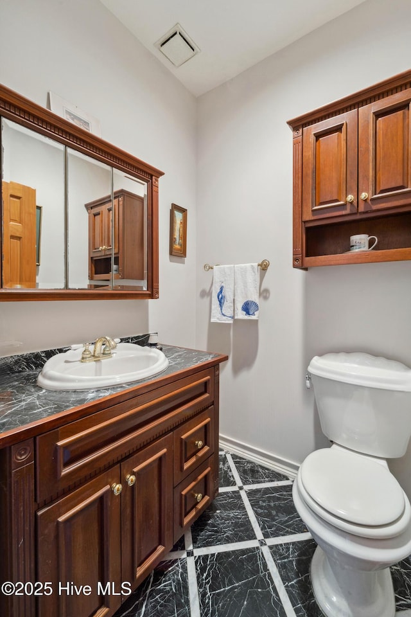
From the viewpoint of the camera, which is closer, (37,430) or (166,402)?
(37,430)

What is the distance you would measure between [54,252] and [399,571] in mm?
2056

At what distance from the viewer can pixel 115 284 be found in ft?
4.67

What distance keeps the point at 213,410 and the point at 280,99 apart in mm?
1903

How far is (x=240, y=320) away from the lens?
1893 millimetres

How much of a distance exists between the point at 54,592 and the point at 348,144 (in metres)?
1.94

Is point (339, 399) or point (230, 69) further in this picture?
point (230, 69)

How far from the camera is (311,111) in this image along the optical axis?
130 centimetres

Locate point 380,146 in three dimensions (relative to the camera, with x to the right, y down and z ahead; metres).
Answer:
(0.77, -0.72, 1.16)

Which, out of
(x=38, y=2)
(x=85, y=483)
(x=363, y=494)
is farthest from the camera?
(x=38, y=2)

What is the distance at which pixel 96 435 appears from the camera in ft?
2.59

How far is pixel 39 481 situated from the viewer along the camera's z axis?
670mm

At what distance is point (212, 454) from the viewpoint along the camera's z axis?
133 cm

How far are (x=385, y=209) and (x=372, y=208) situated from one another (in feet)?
0.17

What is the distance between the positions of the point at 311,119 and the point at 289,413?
166 cm

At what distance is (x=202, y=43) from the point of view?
1606 millimetres

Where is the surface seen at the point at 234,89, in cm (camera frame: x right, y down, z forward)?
(21, -154, 185)

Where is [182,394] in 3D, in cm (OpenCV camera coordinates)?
(-10, 36, 110)

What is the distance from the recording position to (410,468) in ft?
4.35

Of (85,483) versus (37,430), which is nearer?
(37,430)

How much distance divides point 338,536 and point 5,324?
4.77ft

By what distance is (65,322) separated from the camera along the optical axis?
1284mm

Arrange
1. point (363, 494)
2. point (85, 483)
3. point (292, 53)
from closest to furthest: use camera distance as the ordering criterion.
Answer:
point (85, 483)
point (363, 494)
point (292, 53)
